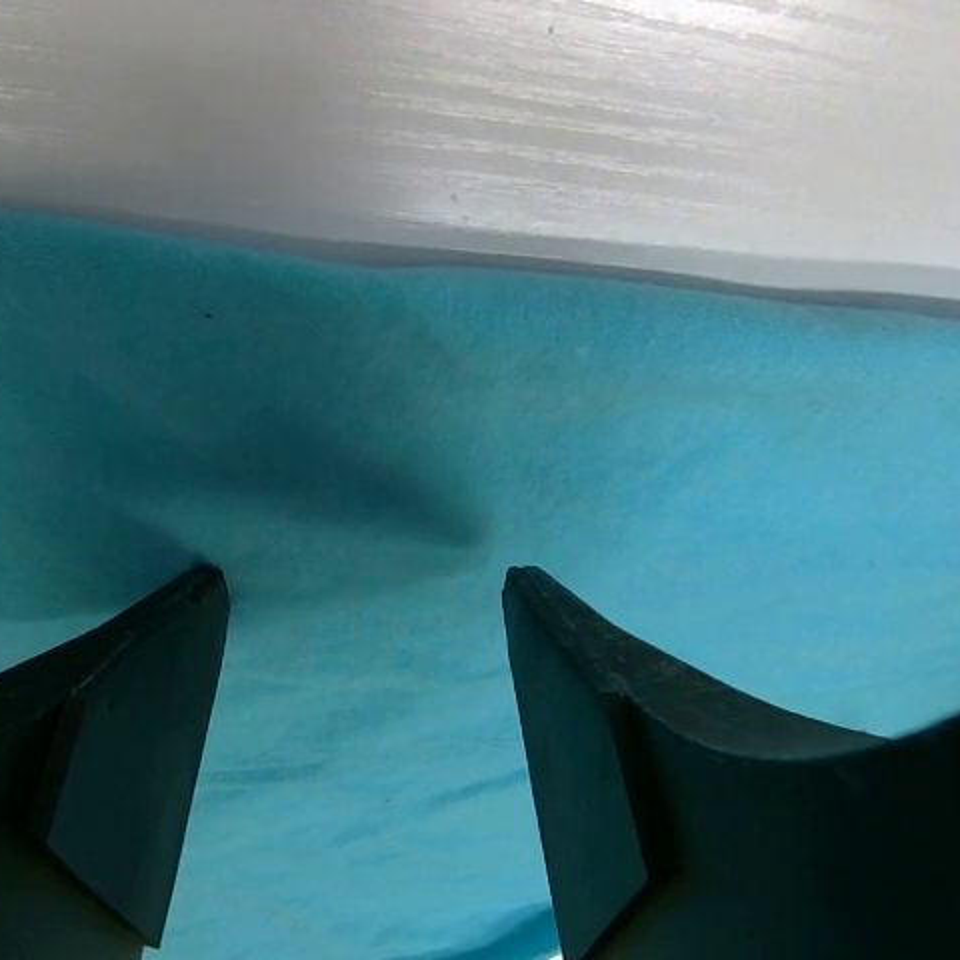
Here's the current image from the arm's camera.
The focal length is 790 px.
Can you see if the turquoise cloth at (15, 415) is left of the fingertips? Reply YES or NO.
YES.
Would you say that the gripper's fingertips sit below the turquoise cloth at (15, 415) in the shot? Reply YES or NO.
YES.
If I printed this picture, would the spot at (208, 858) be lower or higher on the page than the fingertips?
Lower.
